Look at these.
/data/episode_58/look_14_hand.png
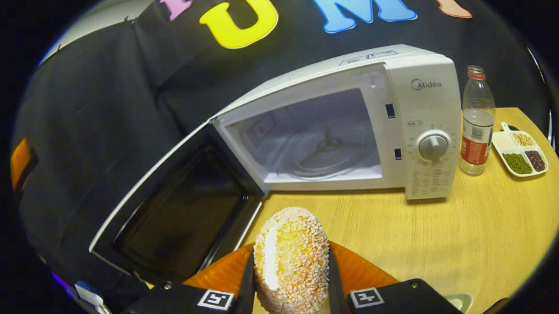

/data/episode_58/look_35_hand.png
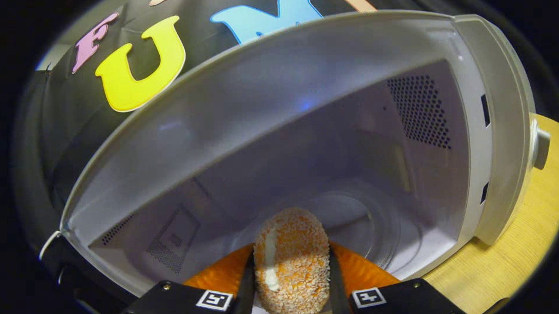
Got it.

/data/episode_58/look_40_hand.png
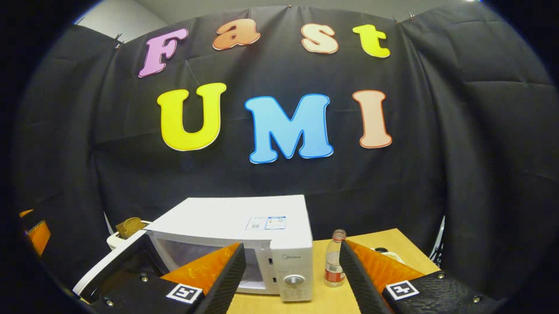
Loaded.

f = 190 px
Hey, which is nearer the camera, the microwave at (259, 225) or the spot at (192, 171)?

the microwave at (259, 225)

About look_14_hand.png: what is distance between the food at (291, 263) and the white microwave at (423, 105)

206 millimetres

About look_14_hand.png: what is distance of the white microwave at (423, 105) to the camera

148 millimetres

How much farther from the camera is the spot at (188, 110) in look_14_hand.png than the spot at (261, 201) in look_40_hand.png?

262 millimetres

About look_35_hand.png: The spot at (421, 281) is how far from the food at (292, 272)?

73 millimetres

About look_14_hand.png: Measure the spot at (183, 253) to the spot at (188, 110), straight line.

735 millimetres

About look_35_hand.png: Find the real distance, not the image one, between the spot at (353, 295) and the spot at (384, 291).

15 millimetres

